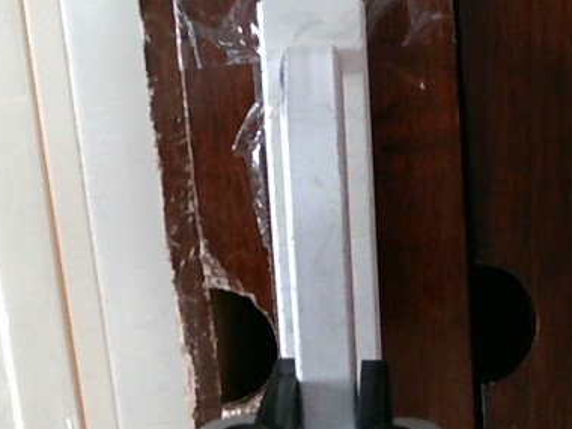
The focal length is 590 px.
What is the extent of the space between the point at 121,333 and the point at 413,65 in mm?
134

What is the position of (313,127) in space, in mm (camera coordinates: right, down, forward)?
(7, -21, 142)

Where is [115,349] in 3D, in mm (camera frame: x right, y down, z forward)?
(-58, 46, 215)

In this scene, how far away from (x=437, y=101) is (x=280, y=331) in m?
0.08

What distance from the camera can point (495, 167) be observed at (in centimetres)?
17.5

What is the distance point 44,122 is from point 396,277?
125mm

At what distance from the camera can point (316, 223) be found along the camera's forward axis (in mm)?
143

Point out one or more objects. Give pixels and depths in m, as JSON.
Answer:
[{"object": "half-round notch", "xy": [238, 342], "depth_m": 0.195}, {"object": "white bar handle", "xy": [316, 214], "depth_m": 0.143}]

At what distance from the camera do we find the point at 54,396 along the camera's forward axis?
221mm

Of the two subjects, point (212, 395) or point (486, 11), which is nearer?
point (486, 11)

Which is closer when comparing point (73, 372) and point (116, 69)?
point (116, 69)

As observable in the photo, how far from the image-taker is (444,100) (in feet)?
0.56

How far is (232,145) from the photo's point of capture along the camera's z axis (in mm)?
179

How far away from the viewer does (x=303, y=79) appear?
0.467ft

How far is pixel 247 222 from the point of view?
18.4cm

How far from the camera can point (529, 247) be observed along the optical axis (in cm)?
17.9

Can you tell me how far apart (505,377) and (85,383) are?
0.14 meters
